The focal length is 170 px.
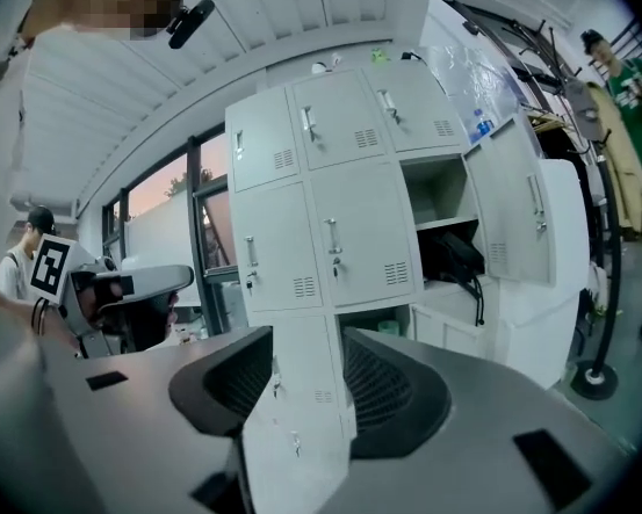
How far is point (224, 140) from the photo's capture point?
4.531 feet

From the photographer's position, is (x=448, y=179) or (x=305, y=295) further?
(x=448, y=179)

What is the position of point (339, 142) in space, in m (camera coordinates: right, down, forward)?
(0.068, -0.379, 0.512)

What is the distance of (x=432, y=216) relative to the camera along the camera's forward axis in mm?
851

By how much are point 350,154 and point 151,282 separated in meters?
0.586

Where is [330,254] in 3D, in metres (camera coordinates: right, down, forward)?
(0.029, -0.007, 0.540)

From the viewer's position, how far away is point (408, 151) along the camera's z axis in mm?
484

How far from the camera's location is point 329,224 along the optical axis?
1.754ft

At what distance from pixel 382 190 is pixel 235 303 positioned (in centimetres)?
162.0

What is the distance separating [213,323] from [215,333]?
0.106 metres

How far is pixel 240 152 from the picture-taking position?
0.565 m

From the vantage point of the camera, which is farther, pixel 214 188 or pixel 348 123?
pixel 214 188

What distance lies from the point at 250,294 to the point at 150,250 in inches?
81.51

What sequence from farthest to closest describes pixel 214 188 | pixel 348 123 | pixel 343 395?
pixel 214 188
pixel 343 395
pixel 348 123

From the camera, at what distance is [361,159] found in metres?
0.507

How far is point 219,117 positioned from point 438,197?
1.952 meters

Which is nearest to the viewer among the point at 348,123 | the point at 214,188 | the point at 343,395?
the point at 348,123

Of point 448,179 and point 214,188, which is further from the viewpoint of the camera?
point 214,188

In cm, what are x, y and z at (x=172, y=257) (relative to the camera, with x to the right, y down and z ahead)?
(-158.1, 2.7, 150.5)

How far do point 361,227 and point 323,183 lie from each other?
7.28 inches

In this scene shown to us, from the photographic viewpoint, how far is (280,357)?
23.60 inches

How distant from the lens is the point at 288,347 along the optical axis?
1.934 ft

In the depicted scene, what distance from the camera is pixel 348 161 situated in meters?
0.515
